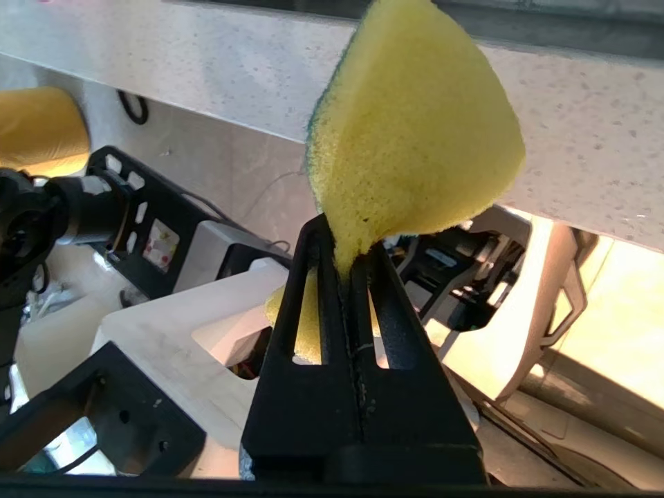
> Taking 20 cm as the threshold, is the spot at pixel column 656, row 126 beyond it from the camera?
Yes.
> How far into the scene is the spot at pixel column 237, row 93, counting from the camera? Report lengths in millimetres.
Around 415 mm.
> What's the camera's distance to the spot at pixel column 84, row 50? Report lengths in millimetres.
Looks like 536 mm.
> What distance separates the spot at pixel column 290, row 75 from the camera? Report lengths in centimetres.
About 37.3 cm.
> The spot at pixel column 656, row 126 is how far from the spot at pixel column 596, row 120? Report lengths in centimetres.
Straight line: 2.9 cm.
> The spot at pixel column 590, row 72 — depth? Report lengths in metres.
It's 0.268 m away.
